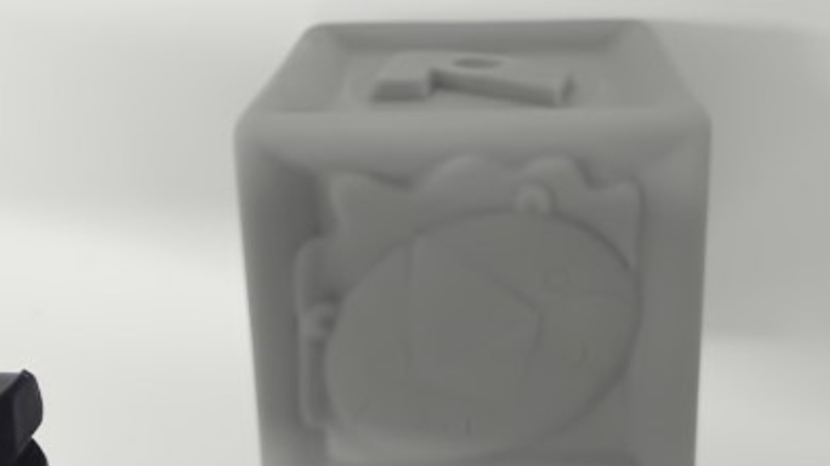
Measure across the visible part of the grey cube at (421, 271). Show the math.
Actual size ≈ 5.3 cm
Edges: (247, 271), (701, 271)
Size in pixels = 701 - 247 = 454 px
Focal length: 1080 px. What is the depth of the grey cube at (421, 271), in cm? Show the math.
Distance from the camera = focal length · actual size / size in pixels = 1080 · 5.3 / 454 = 12.6 cm
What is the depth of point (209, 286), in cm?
18.4
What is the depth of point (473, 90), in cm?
14.0
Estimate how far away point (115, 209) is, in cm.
18.0
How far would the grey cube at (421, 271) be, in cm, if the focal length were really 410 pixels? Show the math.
Distance from the camera = focal length · actual size / size in pixels = 410 · 5.3 / 454 = 4.8 cm
